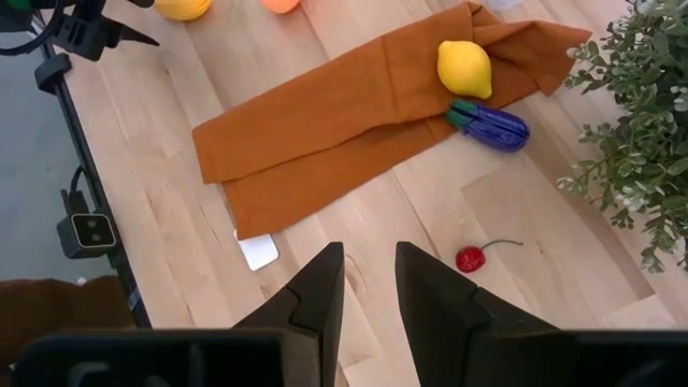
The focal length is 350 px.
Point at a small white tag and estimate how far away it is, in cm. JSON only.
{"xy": [259, 248], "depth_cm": 37.5}
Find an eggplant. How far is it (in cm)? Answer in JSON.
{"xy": [492, 127], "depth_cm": 30.8}
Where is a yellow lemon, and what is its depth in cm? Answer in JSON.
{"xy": [464, 69], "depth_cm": 30.8}
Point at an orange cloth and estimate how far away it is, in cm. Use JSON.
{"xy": [290, 152], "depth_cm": 37.5}
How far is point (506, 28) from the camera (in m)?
0.302
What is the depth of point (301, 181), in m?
0.372
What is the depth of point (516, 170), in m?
0.324
